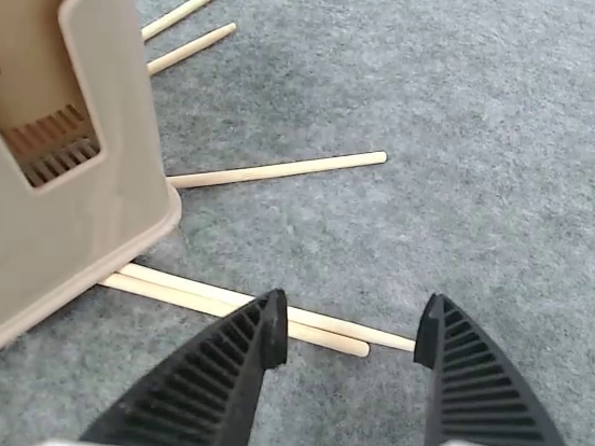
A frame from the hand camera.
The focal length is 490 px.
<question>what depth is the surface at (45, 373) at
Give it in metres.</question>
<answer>Roughly 0.174 meters from the viewpoint.</answer>
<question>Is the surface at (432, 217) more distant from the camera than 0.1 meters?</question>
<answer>yes</answer>
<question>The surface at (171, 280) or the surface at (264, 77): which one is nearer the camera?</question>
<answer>That's the surface at (171, 280).</answer>
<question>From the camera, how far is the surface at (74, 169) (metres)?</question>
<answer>The depth is 0.148 meters.</answer>
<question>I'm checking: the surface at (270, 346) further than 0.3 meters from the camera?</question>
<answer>no</answer>
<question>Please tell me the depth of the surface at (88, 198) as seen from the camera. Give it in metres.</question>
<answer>0.159 meters.</answer>
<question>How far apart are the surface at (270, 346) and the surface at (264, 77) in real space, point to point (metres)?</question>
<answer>Somewhere around 0.177 meters.</answer>
